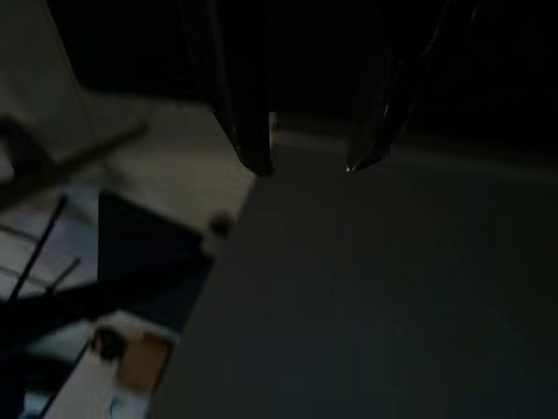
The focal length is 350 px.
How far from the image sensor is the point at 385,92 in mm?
72

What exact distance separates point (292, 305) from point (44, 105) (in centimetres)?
94.1

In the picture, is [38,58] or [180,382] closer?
[180,382]

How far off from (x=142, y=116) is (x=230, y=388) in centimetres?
76.3

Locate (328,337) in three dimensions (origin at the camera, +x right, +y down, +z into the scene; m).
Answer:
(0.060, 0.154, 0.429)

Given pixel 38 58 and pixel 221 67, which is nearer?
pixel 221 67

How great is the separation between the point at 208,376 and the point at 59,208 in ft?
3.554

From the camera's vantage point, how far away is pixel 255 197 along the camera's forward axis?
59.9 centimetres

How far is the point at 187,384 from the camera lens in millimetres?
380

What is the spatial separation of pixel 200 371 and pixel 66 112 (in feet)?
2.916

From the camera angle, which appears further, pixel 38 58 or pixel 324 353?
pixel 38 58

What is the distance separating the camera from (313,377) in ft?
1.288

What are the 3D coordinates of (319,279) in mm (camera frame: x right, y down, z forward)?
(56, 94, 489)

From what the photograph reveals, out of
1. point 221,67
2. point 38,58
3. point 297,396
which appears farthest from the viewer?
point 38,58

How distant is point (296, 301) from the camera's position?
462 millimetres

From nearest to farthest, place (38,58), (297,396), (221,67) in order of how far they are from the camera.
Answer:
(221,67) → (297,396) → (38,58)

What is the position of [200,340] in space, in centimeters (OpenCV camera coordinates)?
(-9.8, 15.4, 41.6)

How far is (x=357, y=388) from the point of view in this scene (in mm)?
387

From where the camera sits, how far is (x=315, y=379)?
1.283 feet

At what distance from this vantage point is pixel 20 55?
87.2 centimetres

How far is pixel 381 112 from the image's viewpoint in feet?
0.254

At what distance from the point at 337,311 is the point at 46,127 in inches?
40.26

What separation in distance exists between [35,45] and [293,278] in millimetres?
884
